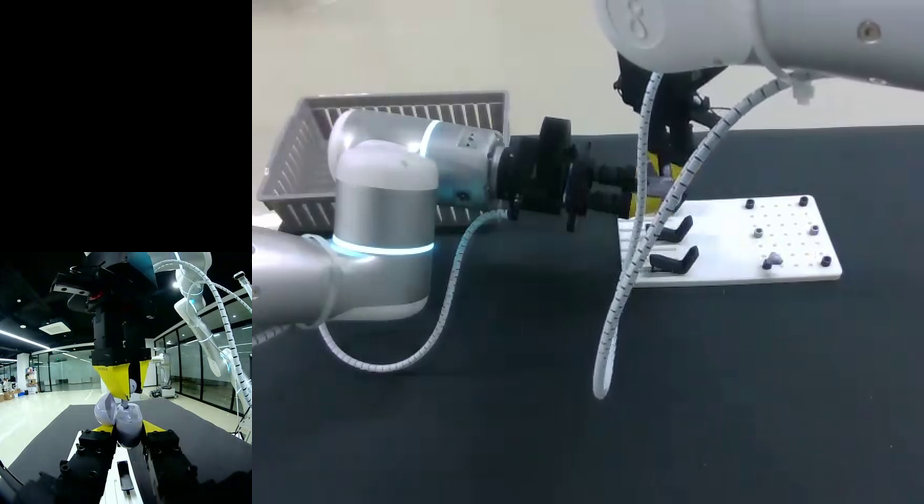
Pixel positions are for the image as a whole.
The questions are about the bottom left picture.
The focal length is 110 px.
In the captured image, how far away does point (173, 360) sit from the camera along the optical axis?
3.557m

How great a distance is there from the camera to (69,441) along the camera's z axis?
11.15 inches

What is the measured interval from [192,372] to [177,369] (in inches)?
28.56

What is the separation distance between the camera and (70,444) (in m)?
0.268

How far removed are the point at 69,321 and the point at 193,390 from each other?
14.301 ft

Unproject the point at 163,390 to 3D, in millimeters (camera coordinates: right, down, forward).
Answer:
(993, 331, 2851)

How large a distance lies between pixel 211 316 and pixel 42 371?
22.925 ft

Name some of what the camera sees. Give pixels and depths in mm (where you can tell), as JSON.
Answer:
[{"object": "earbud", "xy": [126, 405]}, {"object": "open case", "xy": [131, 433], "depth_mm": 95}]

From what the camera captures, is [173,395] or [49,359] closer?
[173,395]

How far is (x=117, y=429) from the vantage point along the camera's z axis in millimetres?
100

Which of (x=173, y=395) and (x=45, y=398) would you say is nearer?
(x=173, y=395)

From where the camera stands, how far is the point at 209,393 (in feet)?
6.948

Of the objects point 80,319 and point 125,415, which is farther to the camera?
point 80,319

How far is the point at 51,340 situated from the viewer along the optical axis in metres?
3.963

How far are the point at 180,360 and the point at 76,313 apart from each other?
11.518 ft

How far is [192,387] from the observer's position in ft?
8.896

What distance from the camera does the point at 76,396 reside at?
3695mm

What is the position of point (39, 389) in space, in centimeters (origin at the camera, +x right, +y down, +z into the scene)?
(-449.3, 55.1, 438.6)
